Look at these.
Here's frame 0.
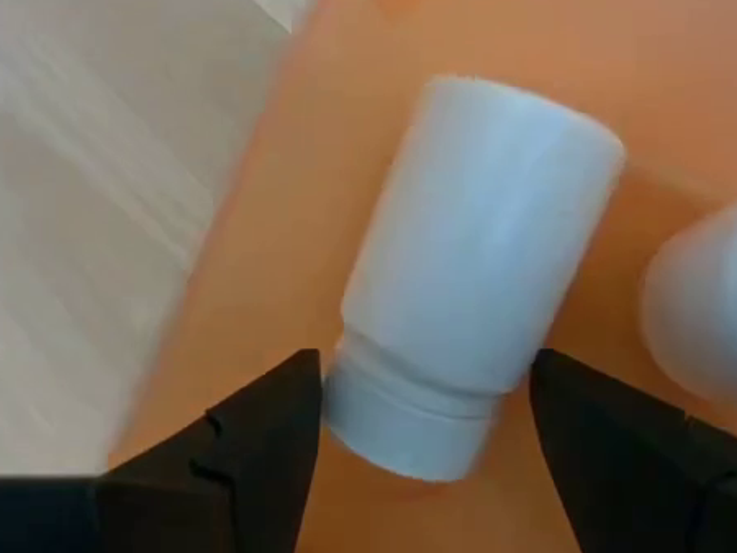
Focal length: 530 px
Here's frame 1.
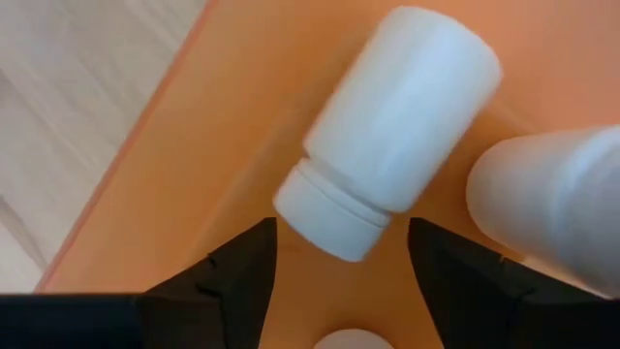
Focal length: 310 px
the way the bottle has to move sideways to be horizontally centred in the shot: left.
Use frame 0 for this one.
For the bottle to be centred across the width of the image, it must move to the left.
